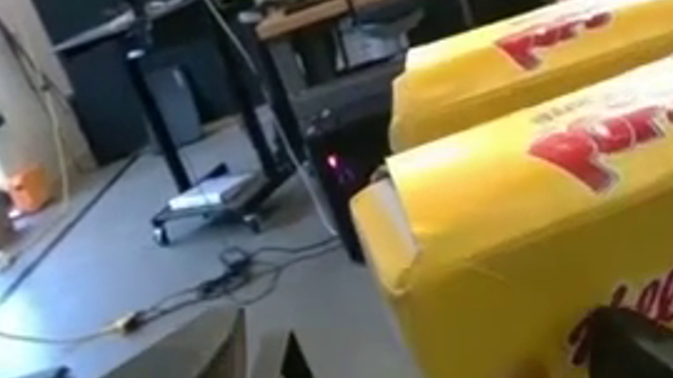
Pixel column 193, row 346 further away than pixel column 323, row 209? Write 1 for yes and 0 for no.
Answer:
0
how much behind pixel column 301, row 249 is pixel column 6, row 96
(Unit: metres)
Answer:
1.72 metres
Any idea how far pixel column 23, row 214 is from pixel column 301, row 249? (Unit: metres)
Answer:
2.52 metres
